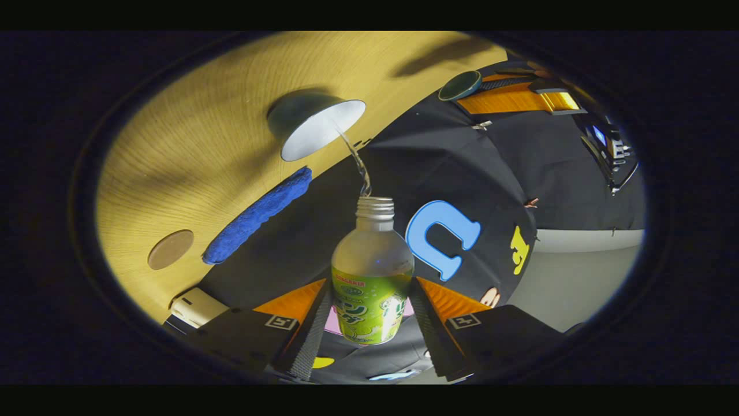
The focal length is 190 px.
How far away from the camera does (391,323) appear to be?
13.3cm

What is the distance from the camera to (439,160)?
0.599m

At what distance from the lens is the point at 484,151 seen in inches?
20.97

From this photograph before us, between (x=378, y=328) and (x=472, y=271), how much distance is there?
634 mm

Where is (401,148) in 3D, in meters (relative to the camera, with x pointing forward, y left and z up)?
(0.630, -0.114, 0.266)

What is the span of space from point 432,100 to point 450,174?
1.087 ft

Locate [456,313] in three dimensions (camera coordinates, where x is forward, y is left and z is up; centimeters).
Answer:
(7.9, -4.8, -6.4)

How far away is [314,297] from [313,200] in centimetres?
48.3

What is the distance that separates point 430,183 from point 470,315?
610 mm

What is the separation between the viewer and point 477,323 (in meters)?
0.061

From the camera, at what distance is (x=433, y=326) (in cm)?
7.2

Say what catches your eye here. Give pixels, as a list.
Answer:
- teacup (314,130)
- water bottle (372,283)

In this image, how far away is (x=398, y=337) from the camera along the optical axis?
1.637 ft

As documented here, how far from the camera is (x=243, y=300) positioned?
16.17 inches

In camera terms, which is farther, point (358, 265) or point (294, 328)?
point (358, 265)

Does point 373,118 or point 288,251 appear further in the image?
point 288,251

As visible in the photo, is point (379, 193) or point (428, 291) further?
point (379, 193)

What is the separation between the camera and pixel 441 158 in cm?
59.4
